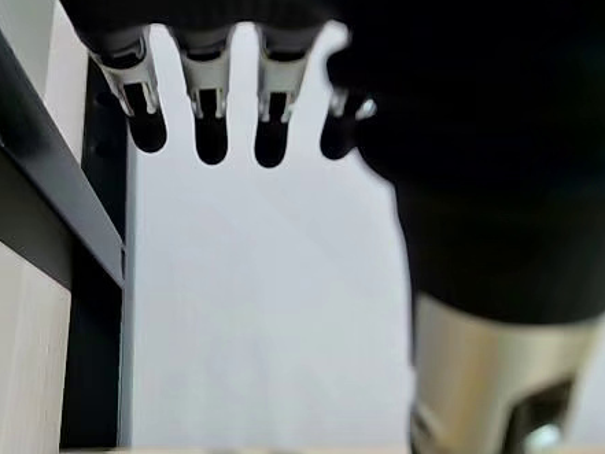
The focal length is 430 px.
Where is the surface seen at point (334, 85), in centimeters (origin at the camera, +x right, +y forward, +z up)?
(0.5, 6.4, 2.1)

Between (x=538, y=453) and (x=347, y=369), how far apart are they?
0.126m

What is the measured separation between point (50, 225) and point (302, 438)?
0.133 m

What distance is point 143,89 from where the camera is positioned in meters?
0.135

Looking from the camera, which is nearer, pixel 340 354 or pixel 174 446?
pixel 174 446

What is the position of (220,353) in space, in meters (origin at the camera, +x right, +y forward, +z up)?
(-0.038, 0.193, -0.059)

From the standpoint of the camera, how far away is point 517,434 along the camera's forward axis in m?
0.069

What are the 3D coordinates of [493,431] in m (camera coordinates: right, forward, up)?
(0.030, 0.069, -0.032)

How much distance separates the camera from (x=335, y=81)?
7.1cm

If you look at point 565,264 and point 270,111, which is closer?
point 565,264

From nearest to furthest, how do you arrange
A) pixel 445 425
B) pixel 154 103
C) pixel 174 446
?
pixel 445 425
pixel 154 103
pixel 174 446

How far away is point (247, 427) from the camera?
18.1 centimetres

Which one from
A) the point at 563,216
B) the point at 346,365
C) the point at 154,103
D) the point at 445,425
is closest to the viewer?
the point at 563,216

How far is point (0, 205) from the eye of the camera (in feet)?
0.292

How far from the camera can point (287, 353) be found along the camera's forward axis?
0.196 m

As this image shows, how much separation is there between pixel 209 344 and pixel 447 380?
146 mm

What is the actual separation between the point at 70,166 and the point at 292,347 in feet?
0.406

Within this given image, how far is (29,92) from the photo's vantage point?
0.065m

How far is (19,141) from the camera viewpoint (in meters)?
0.060

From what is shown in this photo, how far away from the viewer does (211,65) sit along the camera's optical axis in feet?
0.439

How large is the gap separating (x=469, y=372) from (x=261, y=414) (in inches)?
5.54

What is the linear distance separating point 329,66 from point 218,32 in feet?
0.075
